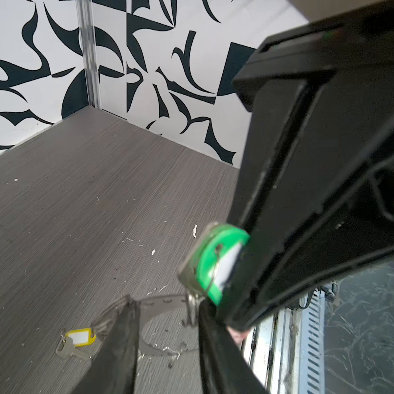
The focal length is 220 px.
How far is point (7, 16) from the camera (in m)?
0.534
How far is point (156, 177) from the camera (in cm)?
62.2
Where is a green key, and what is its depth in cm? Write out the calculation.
Position in the image: (216, 263)
Endpoints: (195, 295), (227, 223)
Apparent size = √((227 − 195)² + (295 − 223)²) = 79 px
Real size ≈ 2.6 cm
Depth = focal length × real size ÷ apparent size = 220 × 2.6 ÷ 79 = 7.2 cm
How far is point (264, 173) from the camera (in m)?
0.073
